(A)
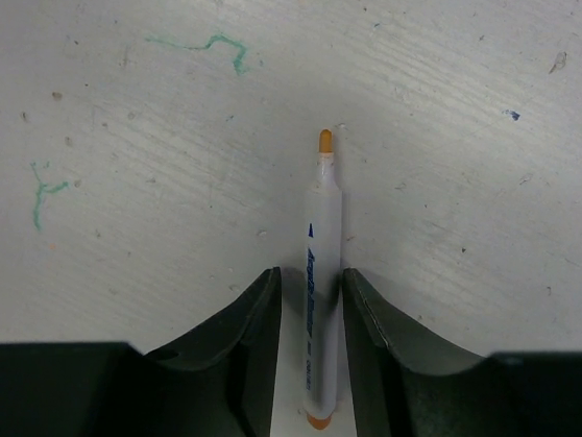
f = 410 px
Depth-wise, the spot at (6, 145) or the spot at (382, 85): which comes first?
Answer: the spot at (382, 85)
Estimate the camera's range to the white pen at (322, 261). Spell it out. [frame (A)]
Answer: one hundred forty-six millimetres
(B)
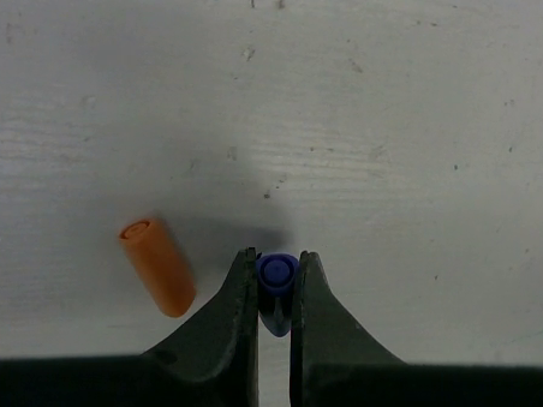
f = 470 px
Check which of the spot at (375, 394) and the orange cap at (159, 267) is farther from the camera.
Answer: the orange cap at (159, 267)
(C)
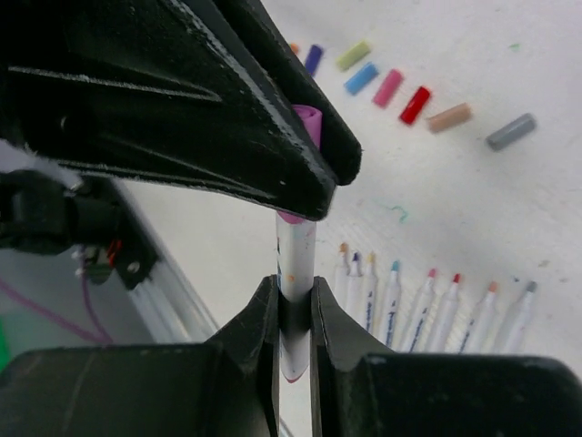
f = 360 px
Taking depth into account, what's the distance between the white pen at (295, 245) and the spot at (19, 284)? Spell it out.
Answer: seven hundred fifty-nine millimetres
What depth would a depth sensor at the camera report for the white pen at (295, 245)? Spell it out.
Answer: one hundred twelve millimetres
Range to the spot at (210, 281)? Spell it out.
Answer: four hundred thirteen millimetres
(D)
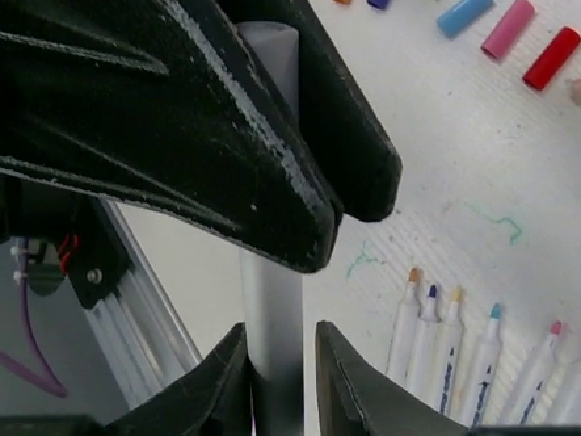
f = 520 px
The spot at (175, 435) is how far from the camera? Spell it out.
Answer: seventy-two millimetres
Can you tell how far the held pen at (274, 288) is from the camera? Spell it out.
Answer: one hundred twelve millimetres
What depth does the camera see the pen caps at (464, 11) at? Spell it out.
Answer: two hundred ninety-eight millimetres
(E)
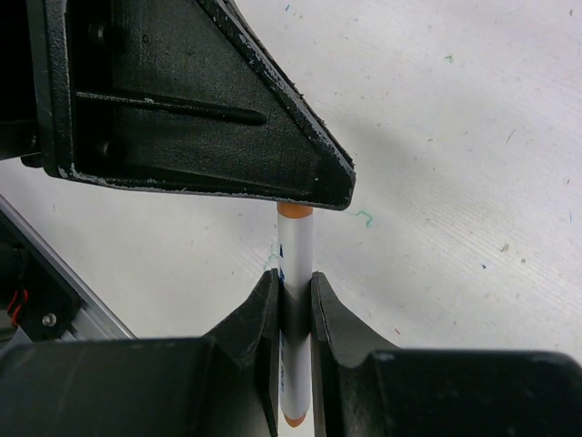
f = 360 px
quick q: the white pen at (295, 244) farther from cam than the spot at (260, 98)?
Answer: yes
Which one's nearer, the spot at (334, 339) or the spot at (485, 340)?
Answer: the spot at (334, 339)
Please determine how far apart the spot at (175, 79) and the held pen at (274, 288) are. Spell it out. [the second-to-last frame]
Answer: fifty-two millimetres
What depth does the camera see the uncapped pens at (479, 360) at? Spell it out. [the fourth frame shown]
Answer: two hundred seventy-two millimetres
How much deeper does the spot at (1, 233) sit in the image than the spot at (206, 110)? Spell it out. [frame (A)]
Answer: twenty-four millimetres
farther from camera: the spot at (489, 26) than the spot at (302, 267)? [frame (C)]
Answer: yes
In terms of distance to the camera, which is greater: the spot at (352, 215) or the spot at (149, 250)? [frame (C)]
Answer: the spot at (149, 250)
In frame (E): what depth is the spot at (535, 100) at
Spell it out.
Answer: two hundred seventy millimetres
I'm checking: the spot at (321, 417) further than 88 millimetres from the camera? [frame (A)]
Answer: yes
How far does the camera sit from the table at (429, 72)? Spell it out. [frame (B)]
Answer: one hundred forty-eight millimetres
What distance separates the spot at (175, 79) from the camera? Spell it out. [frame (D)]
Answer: seventy-six millimetres
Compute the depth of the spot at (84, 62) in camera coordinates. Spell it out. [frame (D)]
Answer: eighty-four millimetres
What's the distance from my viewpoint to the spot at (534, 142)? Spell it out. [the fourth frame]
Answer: two hundred seventy-two millimetres
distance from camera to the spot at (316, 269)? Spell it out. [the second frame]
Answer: one hundred twenty-nine millimetres
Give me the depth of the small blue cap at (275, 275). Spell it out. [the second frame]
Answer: one hundred twenty-six millimetres
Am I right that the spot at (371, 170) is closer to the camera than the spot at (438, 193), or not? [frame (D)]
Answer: yes
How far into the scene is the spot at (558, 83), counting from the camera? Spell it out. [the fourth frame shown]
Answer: two hundred sixty-eight millimetres
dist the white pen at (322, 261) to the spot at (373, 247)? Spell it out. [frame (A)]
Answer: nineteen millimetres
